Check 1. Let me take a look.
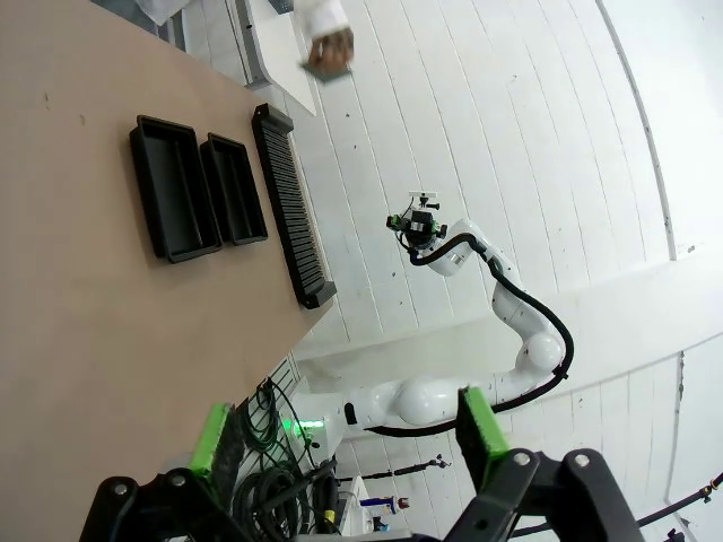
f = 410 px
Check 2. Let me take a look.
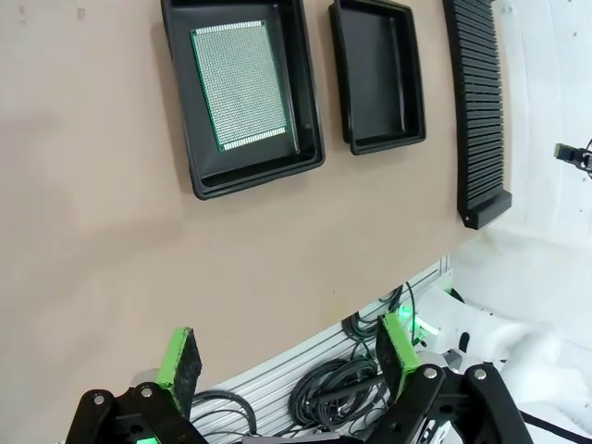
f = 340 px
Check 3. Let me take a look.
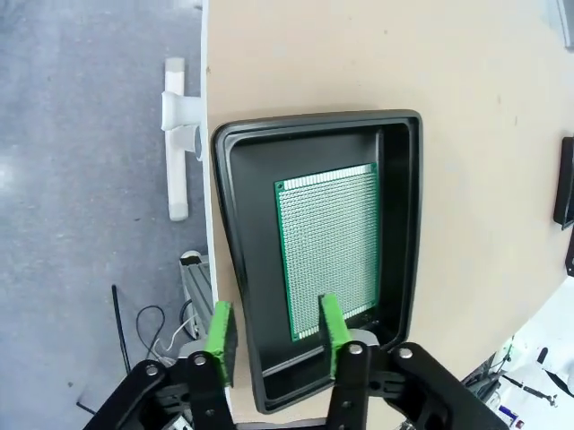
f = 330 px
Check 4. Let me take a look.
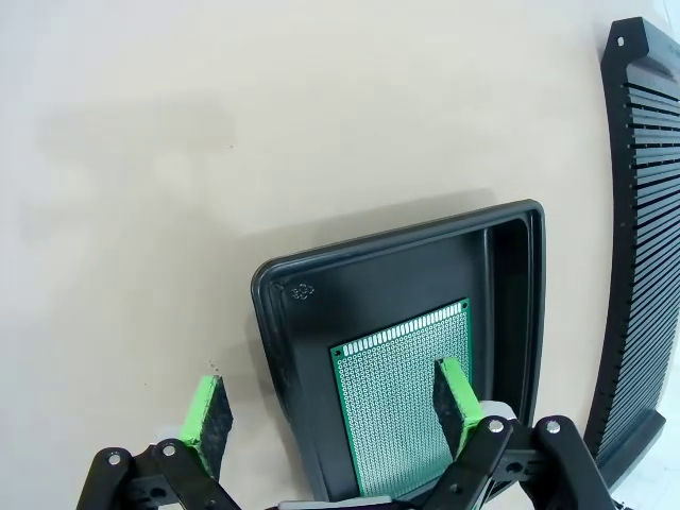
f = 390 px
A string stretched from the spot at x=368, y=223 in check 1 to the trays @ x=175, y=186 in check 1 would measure 1.6 metres.
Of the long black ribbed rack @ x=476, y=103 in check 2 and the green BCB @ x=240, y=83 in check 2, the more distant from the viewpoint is the long black ribbed rack.
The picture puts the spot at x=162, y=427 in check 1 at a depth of 0.4 metres.
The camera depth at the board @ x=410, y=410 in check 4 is 0.2 metres.
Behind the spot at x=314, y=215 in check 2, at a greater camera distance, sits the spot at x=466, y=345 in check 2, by 0.3 metres.
